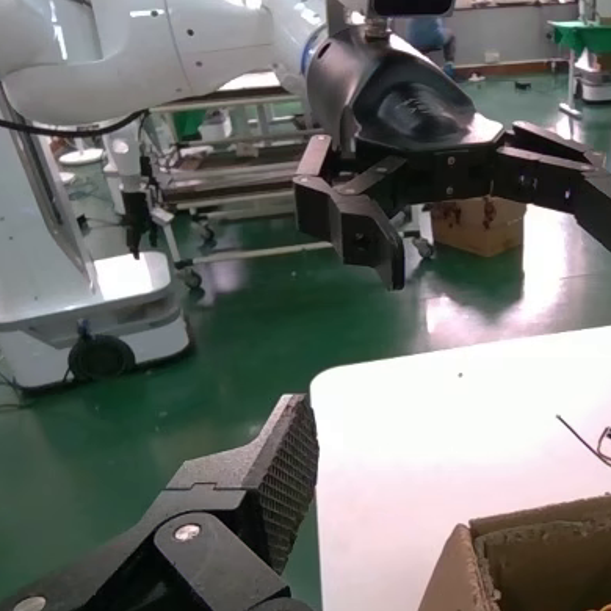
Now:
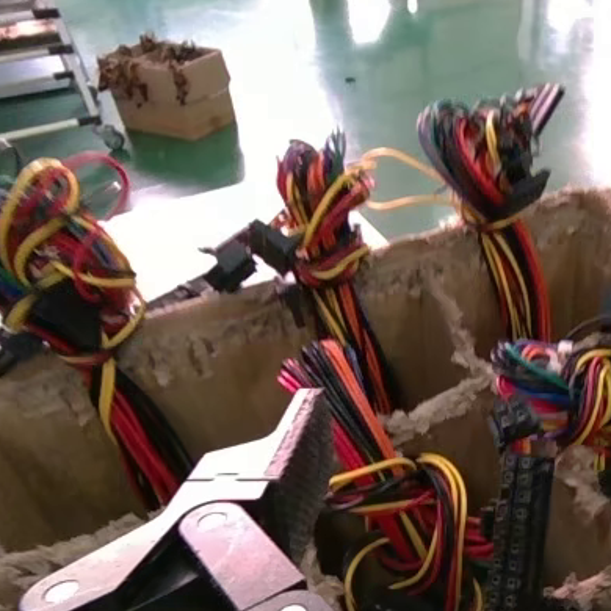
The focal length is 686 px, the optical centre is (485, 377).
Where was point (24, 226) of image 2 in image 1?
out of view
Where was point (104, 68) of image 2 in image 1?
hidden
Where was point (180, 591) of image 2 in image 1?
on the gripper
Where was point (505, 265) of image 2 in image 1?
out of view
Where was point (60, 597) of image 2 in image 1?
on the gripper
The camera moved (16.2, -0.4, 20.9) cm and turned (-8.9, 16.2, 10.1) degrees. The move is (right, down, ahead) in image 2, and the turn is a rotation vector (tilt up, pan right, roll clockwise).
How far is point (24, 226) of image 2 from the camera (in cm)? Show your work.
Match in image 1: out of view, so can't triangulate
Depth by eye: about 20.0 cm
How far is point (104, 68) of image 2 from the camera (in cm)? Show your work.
Match in image 1: hidden, so can't triangulate
Depth by eye: about 256.8 cm
